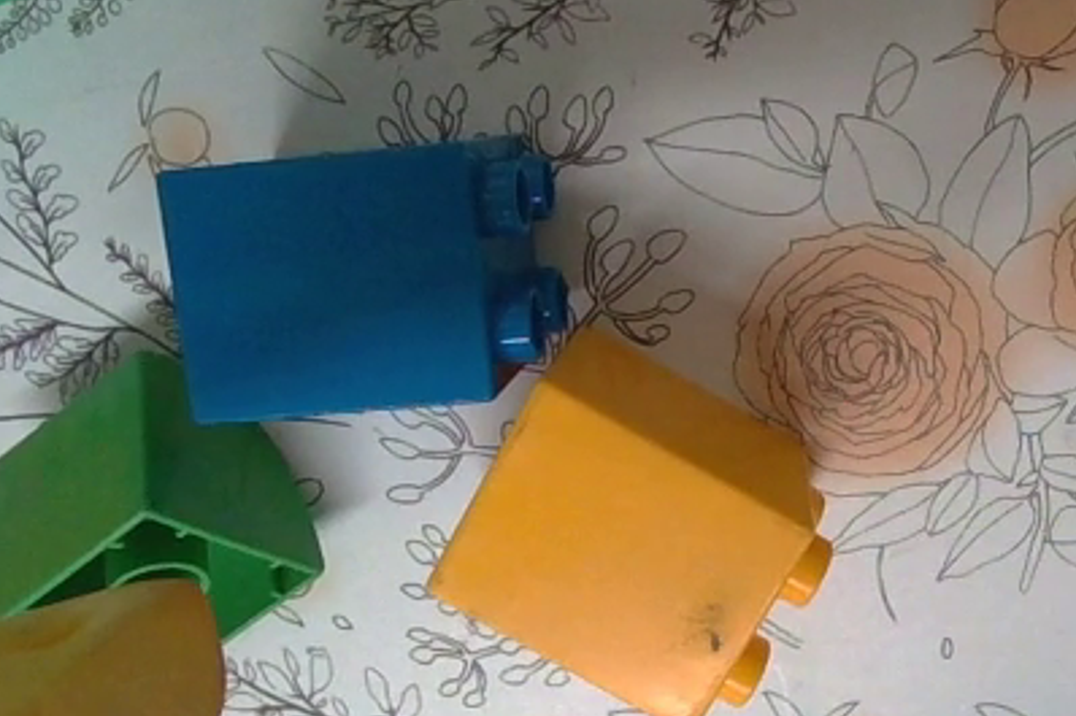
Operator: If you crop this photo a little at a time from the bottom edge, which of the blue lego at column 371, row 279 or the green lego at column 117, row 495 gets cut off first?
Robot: the green lego
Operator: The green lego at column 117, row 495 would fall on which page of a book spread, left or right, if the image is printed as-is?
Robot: left
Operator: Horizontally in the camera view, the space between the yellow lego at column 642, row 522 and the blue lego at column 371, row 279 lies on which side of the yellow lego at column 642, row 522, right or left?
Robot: left
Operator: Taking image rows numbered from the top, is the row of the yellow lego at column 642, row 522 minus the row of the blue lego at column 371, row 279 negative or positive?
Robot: positive
